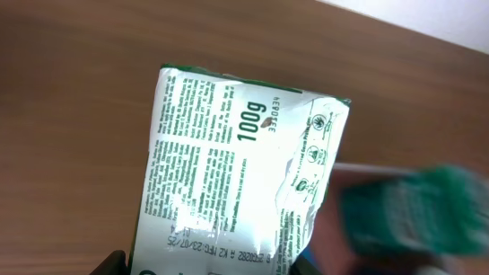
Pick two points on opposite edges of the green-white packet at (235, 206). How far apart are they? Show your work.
Physical size ≈ 5.0 cm
Edges: (143, 192), (313, 218)
Size in the image = √((313 − 143)² + (218 − 192)²) = 172 px
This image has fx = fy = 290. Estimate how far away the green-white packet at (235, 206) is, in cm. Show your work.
Depth = focal length × physical size / size in the image = 290 × 5.0 / 172 = 8.4 cm
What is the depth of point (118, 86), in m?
0.31
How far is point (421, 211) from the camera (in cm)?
25.7
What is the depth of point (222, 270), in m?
0.08
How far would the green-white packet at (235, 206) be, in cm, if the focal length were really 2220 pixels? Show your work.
Depth = focal length × physical size / size in the image = 2220 × 5.0 / 172 = 64.5 cm
